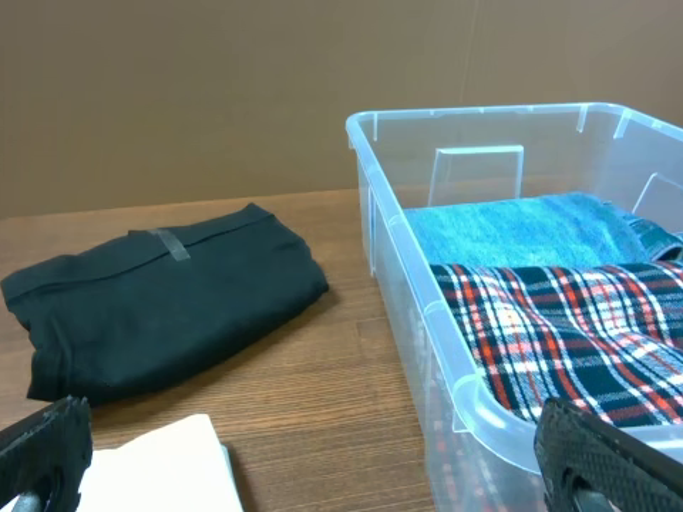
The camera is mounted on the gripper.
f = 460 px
the surface at column 599, row 47 range from camera ... 59 cm
sensor-to-surface at column 36, row 243 distance ... 51 cm
the surface at column 387, row 36 distance from viewpoint ... 54 cm
